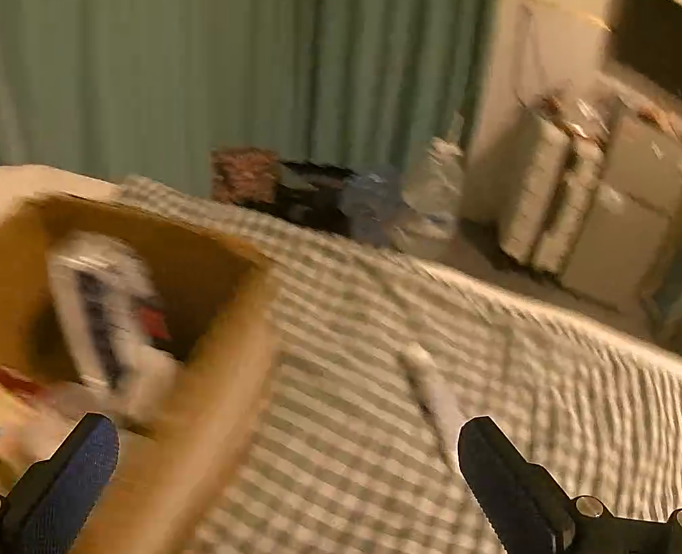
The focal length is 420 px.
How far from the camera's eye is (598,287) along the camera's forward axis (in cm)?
157.3

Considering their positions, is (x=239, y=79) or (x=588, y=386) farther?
(x=239, y=79)

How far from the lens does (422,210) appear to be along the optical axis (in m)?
1.545

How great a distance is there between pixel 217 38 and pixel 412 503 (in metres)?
1.577

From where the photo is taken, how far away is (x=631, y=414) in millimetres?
340

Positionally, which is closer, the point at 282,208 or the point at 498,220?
the point at 282,208

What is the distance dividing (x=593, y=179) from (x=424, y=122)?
34.77 inches

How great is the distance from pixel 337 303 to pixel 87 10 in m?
0.969

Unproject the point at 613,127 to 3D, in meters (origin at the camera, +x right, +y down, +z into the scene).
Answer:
(1.053, -0.573, 1.260)

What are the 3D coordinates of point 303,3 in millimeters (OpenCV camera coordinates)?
(-139, -1345, 1712)

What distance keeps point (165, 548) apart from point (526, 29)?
80.53 inches

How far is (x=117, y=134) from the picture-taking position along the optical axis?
3.269 feet

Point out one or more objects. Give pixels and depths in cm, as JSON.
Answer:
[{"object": "checked bedspread", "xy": [437, 545], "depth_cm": 24.6}]

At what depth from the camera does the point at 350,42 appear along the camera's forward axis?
5.997 ft

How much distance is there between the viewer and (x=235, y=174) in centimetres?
165.0

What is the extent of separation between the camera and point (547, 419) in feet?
1.109

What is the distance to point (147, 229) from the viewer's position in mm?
266

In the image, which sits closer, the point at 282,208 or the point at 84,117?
the point at 84,117
